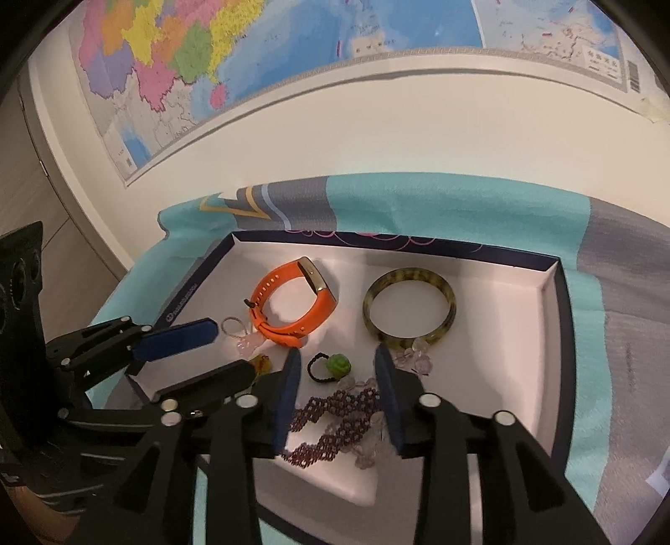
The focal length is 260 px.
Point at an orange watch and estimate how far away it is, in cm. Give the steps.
Location: (287, 336)
Endpoints: (261, 334), (319, 272)
Size in pixels = √((319 - 261)² + (334 - 272)²) = 85 px
Real size ≈ 5.8 cm
Depth = focal length × real size / size in pixels = 260 × 5.8 / 85 = 17.7 cm
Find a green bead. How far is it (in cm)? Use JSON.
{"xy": [338, 364], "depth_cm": 14.6}
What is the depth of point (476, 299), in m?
0.153
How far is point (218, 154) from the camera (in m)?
0.290
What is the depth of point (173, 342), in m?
0.132
